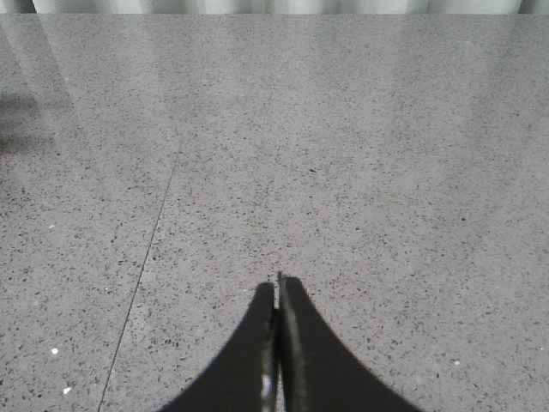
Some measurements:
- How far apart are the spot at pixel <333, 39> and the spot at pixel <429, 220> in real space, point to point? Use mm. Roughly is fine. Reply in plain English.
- Roughly 337 mm in a straight line.
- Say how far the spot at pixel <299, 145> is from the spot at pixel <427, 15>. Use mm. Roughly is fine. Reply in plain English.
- Roughly 375 mm in a straight line.
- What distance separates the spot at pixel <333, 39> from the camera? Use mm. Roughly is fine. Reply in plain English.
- Somewhere near 572 mm.
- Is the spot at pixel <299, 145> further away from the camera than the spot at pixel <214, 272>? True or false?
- true
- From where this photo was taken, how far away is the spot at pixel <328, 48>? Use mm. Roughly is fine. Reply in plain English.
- Looks like 551 mm.
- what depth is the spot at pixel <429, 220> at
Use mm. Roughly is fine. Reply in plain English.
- That's 329 mm.
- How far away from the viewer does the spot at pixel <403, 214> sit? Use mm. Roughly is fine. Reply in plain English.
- I'd say 334 mm.
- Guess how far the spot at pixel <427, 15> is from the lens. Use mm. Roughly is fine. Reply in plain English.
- Approximately 627 mm.
